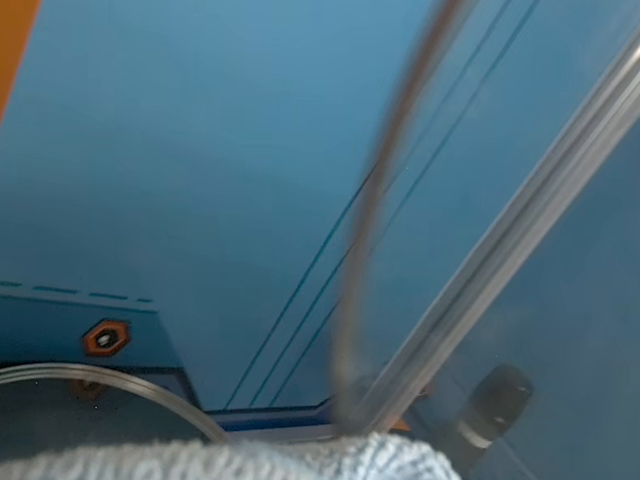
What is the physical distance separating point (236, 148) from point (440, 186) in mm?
271

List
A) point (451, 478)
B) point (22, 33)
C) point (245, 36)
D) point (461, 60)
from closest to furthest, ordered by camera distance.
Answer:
point (451, 478) < point (22, 33) < point (245, 36) < point (461, 60)

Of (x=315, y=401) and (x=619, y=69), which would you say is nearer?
(x=619, y=69)

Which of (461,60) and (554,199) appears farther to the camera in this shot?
(554,199)

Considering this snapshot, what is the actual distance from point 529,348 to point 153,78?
553 millimetres

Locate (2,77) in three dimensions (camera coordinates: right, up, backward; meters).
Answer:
(-0.191, 0.090, -0.330)

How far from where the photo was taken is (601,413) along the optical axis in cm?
63.5

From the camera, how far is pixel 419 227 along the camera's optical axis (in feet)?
2.148

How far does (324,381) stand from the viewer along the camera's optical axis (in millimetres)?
742

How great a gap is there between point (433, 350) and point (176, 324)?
39.5 cm

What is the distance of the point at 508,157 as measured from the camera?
2.197 feet

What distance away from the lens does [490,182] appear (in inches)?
26.74

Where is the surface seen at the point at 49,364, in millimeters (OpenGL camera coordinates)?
(-237, -103, -470)

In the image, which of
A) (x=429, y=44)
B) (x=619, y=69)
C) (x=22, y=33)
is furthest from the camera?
(x=619, y=69)

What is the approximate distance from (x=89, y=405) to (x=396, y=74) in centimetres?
38.7

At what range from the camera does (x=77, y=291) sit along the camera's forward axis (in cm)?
44.5

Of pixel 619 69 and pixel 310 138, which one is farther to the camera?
pixel 619 69

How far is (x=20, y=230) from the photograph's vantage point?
0.390m

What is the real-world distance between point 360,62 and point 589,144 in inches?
13.98

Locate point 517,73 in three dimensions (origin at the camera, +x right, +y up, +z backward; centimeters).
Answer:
(20.6, 16.2, -59.0)

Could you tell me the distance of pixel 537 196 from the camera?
707 mm

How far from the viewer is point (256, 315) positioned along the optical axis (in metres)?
0.586

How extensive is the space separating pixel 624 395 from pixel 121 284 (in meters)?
0.555
